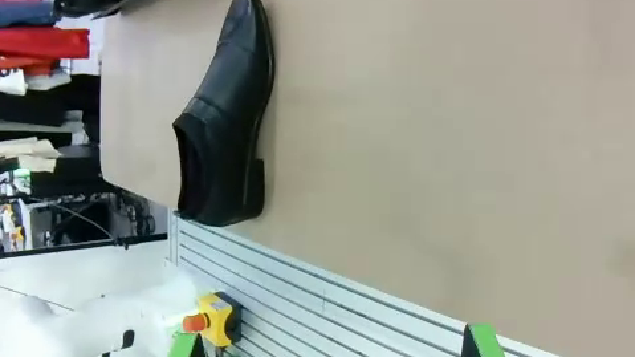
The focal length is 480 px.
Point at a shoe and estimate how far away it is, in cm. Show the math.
Position in the image: (218, 125)
Edge pixels: (187, 105), (264, 111)
Span in pixels = √((264 − 187)² + (111 − 105)²) = 77 px
Real span ≈ 8.6 cm
Depth = focal length × real span / span in pixels = 480 × 8.6 / 77 = 53.6 cm
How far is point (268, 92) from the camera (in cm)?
53.3
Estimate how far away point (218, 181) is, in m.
0.51
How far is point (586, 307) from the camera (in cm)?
31.0
